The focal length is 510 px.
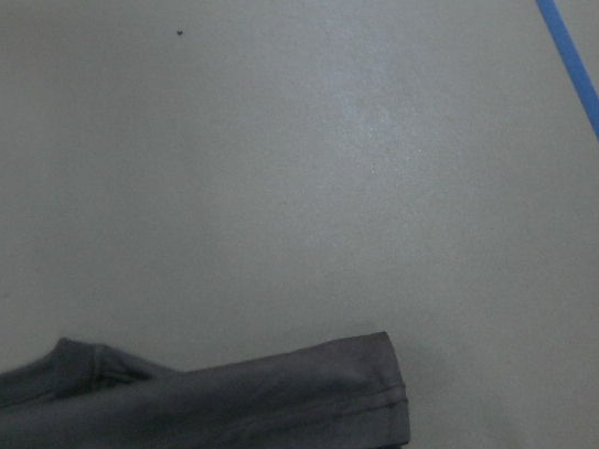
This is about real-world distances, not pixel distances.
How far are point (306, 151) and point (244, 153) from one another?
0.034 m

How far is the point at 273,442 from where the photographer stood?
231mm

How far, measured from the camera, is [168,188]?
0.280m

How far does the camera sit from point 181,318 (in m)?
0.258

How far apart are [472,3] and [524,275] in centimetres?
16.5

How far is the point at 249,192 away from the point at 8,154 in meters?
0.142

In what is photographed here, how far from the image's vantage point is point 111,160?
0.287 meters

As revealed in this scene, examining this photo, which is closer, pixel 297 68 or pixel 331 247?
pixel 331 247

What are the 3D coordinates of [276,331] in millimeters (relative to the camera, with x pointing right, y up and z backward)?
(-11, -53, -252)

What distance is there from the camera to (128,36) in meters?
0.311

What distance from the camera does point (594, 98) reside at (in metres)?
0.276

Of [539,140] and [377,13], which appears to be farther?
[377,13]

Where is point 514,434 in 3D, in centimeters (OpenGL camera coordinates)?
(9.7, -9.5, -23.1)

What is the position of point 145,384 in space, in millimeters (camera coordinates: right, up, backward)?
(-71, -74, -238)

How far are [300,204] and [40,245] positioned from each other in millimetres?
141

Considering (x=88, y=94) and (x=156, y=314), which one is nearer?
(x=156, y=314)

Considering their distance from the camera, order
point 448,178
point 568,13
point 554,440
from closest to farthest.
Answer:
1. point 554,440
2. point 448,178
3. point 568,13

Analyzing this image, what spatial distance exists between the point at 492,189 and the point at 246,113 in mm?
141

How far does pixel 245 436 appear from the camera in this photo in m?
0.233

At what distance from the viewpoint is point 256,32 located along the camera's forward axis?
0.305 metres

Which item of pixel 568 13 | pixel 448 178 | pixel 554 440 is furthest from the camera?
pixel 568 13

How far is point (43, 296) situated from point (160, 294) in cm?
6.1

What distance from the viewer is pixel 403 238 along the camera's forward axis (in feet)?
0.857
